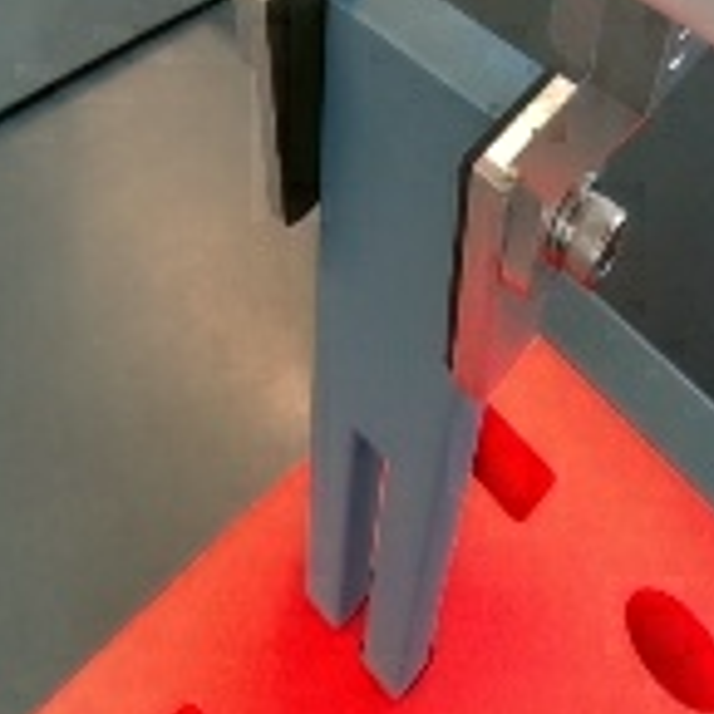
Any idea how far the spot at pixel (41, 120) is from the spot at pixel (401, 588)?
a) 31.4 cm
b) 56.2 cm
a) 31.4 cm

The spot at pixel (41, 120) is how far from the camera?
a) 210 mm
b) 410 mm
b) 410 mm

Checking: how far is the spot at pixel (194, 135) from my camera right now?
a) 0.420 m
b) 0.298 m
a) 0.420 m

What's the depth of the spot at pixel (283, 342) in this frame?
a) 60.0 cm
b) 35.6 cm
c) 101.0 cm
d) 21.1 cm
b) 35.6 cm

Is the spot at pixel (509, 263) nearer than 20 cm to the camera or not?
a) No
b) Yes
b) Yes

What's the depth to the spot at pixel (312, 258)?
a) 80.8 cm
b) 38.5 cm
b) 38.5 cm

